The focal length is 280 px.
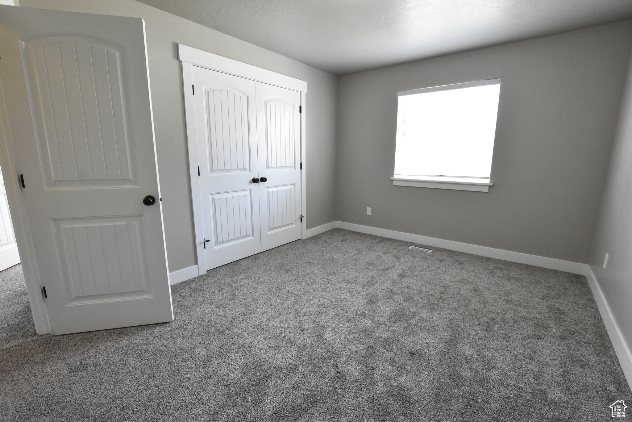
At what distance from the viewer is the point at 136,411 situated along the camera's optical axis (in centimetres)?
139

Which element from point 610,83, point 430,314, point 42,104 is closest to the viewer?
point 42,104

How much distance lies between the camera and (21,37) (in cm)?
163

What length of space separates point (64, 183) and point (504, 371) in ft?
9.88

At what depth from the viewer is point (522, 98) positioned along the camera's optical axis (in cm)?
310

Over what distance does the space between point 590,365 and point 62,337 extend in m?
3.49

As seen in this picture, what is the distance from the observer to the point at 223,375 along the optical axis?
5.35 feet

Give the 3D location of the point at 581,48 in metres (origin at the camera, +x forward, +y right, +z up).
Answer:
(2.76, 2.63, 1.61)

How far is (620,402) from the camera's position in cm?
144

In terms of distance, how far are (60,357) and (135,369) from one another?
1.83ft

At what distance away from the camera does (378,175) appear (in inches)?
171

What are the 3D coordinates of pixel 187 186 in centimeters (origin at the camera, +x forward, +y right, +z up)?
(281, -130, 24)

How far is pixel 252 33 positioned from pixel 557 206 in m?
3.76

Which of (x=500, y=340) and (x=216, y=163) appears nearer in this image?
(x=500, y=340)

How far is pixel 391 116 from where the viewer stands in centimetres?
409

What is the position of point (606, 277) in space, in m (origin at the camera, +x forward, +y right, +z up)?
(2.31, 2.41, -0.55)

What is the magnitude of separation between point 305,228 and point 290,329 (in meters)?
2.35

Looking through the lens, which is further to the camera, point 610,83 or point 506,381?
point 610,83

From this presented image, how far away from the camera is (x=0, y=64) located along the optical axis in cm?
162

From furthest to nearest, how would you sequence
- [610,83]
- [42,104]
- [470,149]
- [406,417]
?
1. [470,149]
2. [610,83]
3. [42,104]
4. [406,417]

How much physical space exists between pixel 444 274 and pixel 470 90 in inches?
89.3

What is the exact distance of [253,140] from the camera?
10.9ft

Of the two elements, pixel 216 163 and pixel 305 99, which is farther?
pixel 305 99
